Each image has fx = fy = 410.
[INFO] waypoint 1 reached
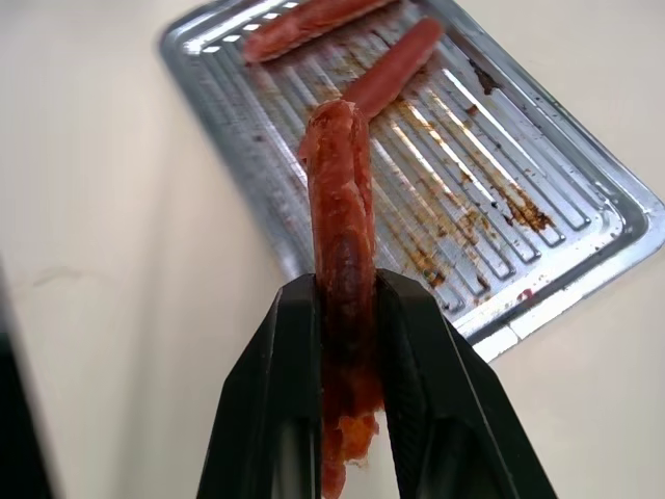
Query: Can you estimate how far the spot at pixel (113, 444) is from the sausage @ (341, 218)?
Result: 164 mm
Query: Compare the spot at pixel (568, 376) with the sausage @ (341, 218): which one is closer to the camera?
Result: the sausage @ (341, 218)
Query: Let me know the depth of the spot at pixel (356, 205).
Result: 90 mm
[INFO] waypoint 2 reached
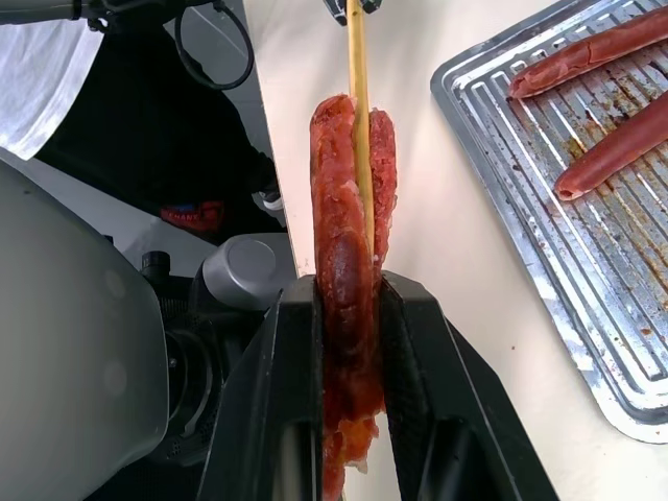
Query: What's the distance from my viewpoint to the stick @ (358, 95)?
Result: 107 mm
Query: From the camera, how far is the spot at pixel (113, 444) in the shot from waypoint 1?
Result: 180 mm
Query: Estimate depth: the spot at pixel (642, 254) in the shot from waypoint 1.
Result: 169 mm
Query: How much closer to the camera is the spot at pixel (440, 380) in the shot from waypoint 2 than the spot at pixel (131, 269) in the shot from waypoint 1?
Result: 148 mm
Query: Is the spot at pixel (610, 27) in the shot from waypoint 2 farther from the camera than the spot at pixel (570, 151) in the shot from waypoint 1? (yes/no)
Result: yes
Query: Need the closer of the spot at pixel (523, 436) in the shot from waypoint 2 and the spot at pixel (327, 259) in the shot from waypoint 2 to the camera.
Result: the spot at pixel (523, 436) in the shot from waypoint 2
